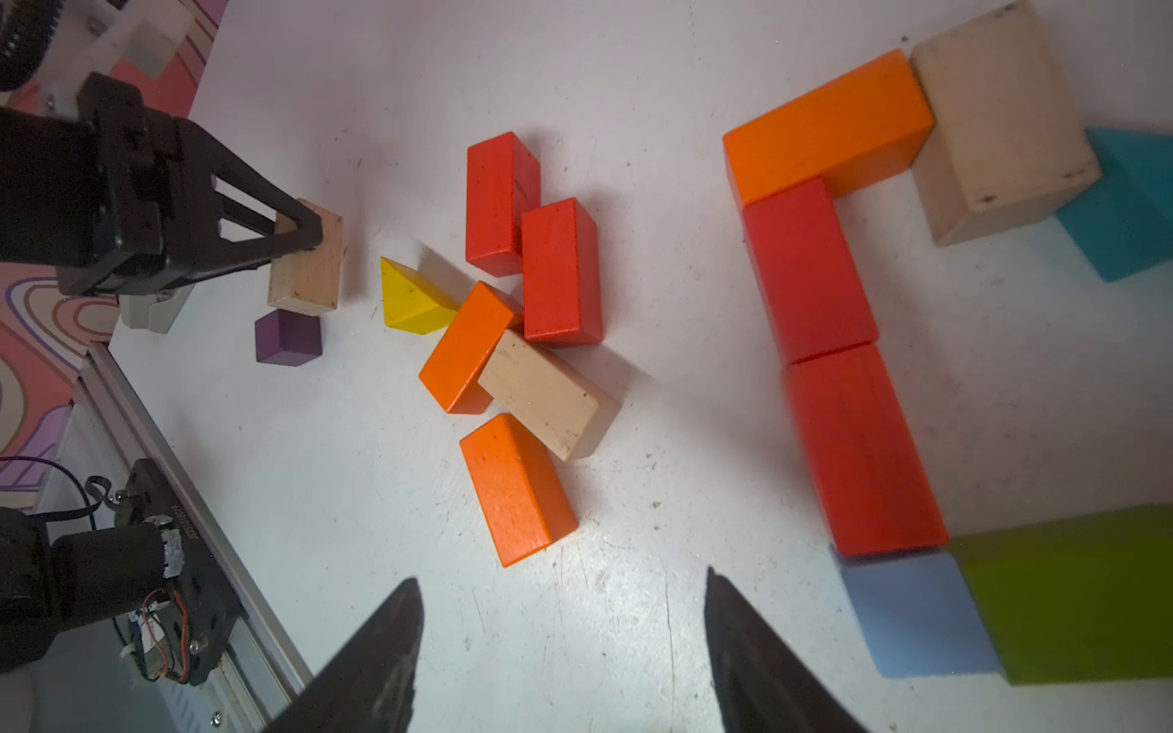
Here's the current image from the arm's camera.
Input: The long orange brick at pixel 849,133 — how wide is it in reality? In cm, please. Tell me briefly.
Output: About 3.9cm.
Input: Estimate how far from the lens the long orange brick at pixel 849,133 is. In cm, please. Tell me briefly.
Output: It's 14.5cm away.
